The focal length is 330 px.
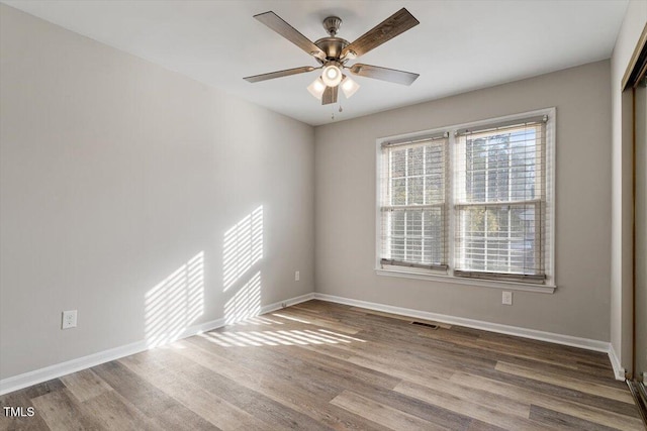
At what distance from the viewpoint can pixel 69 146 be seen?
2.51 meters

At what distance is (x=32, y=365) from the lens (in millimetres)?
2320

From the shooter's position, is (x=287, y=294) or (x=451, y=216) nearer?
(x=451, y=216)

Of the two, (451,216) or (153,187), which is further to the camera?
(451,216)

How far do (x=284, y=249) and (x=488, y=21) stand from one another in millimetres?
3242

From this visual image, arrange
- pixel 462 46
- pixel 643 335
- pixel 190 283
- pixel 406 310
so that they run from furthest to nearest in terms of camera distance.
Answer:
1. pixel 406 310
2. pixel 190 283
3. pixel 462 46
4. pixel 643 335

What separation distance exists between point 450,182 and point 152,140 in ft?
10.1

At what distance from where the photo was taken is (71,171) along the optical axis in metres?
2.52

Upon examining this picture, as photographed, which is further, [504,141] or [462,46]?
[504,141]

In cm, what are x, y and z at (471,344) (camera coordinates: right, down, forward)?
(136, 119, 307)

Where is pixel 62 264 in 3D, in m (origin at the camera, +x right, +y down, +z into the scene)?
(-1.92, 0.36, 2.46)

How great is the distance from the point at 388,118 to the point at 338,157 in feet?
2.87

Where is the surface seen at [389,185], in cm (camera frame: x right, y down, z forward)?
(84, -39, 427)

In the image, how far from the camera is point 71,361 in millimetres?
2496

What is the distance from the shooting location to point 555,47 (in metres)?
2.73

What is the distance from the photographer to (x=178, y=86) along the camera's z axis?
3221 millimetres

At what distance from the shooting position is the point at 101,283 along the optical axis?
8.75 ft

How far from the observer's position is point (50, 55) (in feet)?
7.93

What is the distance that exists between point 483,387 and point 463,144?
95.8 inches

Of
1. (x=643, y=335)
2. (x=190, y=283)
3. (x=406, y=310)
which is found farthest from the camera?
(x=406, y=310)

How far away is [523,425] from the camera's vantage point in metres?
1.87

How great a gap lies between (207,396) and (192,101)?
8.71 ft

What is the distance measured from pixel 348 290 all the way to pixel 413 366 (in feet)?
6.52
